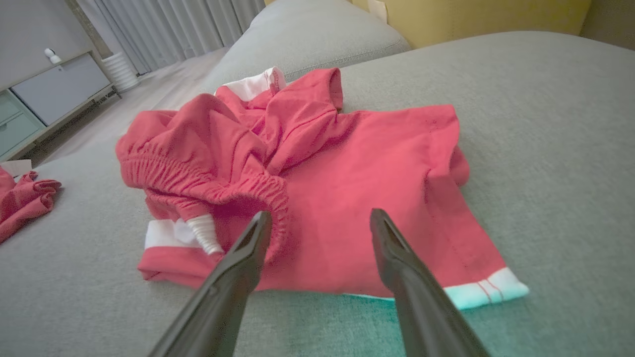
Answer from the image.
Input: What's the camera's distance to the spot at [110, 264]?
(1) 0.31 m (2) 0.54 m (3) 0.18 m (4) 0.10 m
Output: (3) 0.18 m
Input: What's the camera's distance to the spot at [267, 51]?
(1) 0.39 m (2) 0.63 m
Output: (2) 0.63 m
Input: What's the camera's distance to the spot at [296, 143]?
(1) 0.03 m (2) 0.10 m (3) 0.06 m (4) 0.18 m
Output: (4) 0.18 m
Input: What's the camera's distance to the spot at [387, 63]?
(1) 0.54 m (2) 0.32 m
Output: (2) 0.32 m
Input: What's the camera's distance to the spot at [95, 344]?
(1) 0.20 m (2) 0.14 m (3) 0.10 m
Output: (2) 0.14 m
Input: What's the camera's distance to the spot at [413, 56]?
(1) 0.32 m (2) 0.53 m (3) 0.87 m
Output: (1) 0.32 m
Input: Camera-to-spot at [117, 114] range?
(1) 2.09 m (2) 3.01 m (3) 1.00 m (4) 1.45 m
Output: (1) 2.09 m
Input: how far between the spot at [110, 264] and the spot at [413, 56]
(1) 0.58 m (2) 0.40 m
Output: (2) 0.40 m
